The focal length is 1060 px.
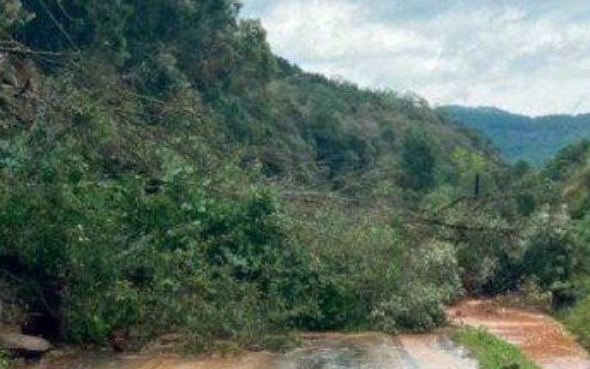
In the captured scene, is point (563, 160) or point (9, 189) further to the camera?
point (563, 160)

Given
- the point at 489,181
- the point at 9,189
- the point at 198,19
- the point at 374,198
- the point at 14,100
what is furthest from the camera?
the point at 489,181

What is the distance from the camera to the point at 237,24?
42223 millimetres

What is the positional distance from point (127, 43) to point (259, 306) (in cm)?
1674

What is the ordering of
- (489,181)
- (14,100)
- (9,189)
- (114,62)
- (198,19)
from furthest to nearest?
(489,181)
(198,19)
(114,62)
(14,100)
(9,189)

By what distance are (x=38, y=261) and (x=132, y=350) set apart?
222cm

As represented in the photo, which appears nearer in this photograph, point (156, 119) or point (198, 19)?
point (156, 119)

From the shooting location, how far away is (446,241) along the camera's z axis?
31.4m

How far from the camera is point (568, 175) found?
1884 inches

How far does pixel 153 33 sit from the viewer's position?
119 feet

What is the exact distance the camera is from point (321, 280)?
2232cm

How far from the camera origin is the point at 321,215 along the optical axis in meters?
24.2

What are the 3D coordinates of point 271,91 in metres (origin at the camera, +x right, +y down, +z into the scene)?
(-1.15, -4.52, 51.46)

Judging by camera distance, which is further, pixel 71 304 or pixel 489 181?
pixel 489 181

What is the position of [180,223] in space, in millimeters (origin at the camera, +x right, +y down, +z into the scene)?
(-2306, 794, 21193)

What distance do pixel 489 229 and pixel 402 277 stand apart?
8687 millimetres

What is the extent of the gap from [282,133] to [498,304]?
19.3m

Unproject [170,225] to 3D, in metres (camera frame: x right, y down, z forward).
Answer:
(-2.50, 0.82, 21.07)

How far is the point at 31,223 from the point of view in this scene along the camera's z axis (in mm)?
17159

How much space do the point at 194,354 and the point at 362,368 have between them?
310cm

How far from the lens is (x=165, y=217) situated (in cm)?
2110

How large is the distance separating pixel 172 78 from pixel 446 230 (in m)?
10.5

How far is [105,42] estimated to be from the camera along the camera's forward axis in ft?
107
